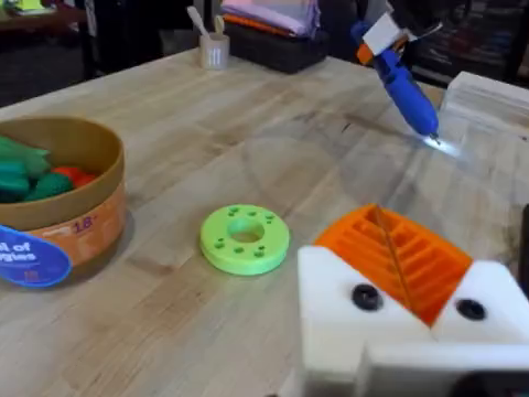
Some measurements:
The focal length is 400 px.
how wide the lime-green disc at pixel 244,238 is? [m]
Side to side, the width of the lime-green disc at pixel 244,238 is about 0.085 metres.

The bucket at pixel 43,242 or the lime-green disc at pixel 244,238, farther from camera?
Between the bucket at pixel 43,242 and the lime-green disc at pixel 244,238, the more distant from the lens is the lime-green disc.

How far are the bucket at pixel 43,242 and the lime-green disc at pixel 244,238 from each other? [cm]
A straight line from the bucket at pixel 43,242 to the lime-green disc at pixel 244,238 would be 17.8 centimetres long.

